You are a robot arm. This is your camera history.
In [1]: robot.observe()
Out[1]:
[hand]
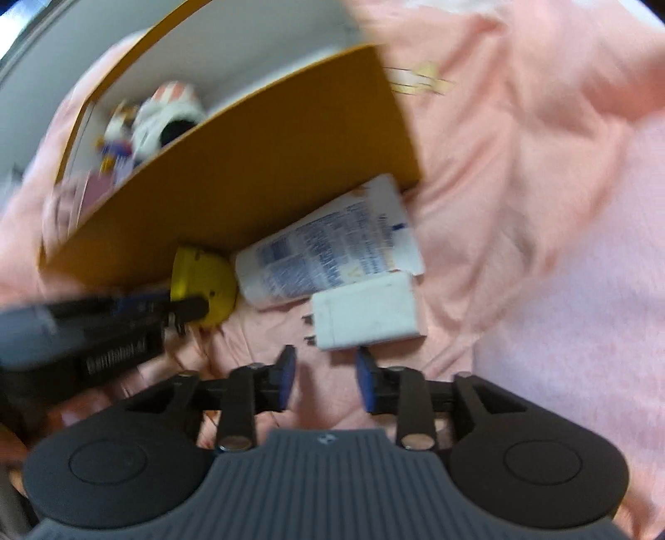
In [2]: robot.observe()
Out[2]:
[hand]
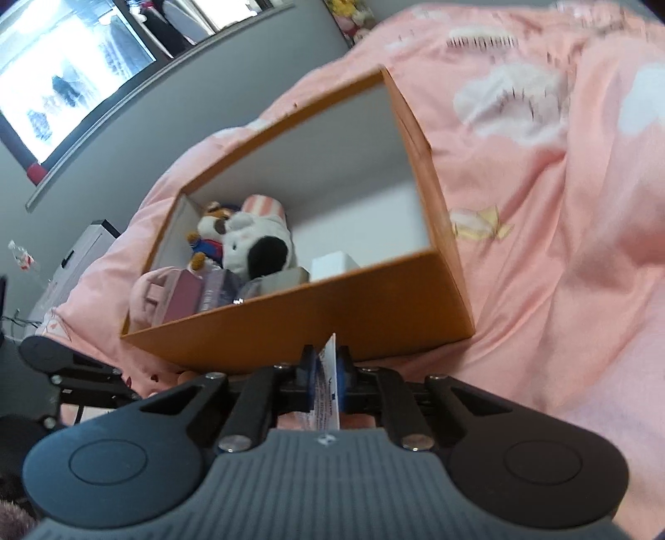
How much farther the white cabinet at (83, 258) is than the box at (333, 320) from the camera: 480 mm.
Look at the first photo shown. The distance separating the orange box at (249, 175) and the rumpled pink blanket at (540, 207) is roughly 141 mm.
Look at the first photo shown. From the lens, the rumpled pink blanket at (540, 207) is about 115 mm away.
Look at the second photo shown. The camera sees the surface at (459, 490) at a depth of 40 mm.
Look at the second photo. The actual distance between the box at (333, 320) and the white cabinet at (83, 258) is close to 828 mm.
